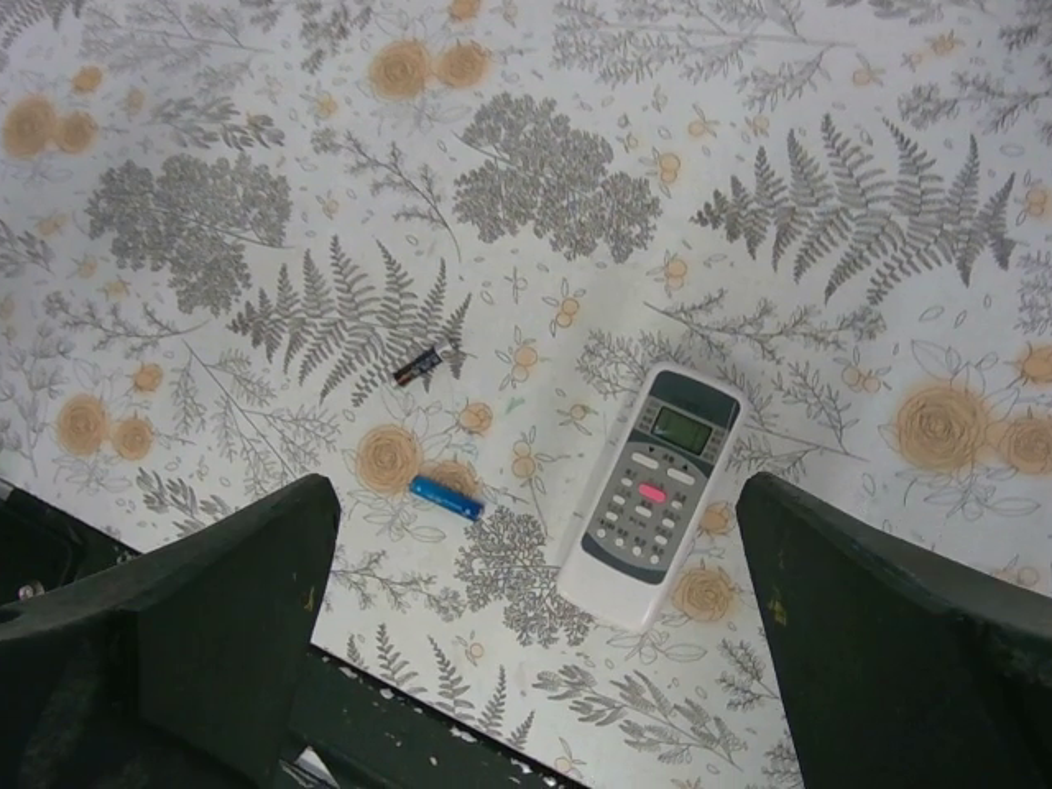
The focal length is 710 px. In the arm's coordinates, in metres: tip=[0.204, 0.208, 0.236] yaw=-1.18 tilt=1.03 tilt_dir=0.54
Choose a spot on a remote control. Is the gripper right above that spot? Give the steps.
Remote control: at (648, 500)
Where the gripper would land: (640, 494)
Error right in the picture ≈ 0.003 m
Error up in the picture ≈ -0.002 m
Picture right, in the arm's axes = (cos(yaw), sin(yaw)) = (cos(-1.18), sin(-1.18)) = (0.381, -0.925)
Picture up, in the arm's axes = (-sin(yaw), cos(yaw)) = (0.925, 0.381)
Move = error right × picture right + error up × picture up = 0.003 × (0.381, -0.925) + (-0.002) × (0.925, 0.381) = (-0.001, -0.004) m
Target = tip + move = (0.204, 0.208) + (-0.001, -0.004) = (0.203, 0.204) m
Distance to move = √((-0.001)² + (-0.004)²) = 0.004 m
Lined up (within 0.02 m)? 0.004 < 0.02, so yes
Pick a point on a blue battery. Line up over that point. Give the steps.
Blue battery: at (439, 493)
Where the gripper would land: (640, 494)
Error right in the picture ≈ -0.110 m
Error up in the picture ≈ 0.001 m
Picture right, in the arm's axes = (cos(yaw), sin(yaw)) = (cos(-1.18), sin(-1.18)) = (0.381, -0.925)
Picture up, in the arm's axes = (-sin(yaw), cos(yaw)) = (0.925, 0.381)
Move = error right × picture right + error up × picture up = -0.110 × (0.381, -0.925) + 0.001 × (0.925, 0.381) = (-0.041, 0.102) m
Target = tip + move = (0.204, 0.208) + (-0.041, 0.102) = (0.163, 0.310) m
Distance to move = √((-0.041)² + 0.102²) = 0.110 m
Lined up before the move (within 0.02 m)? 0.110 ≥ 0.02, so no
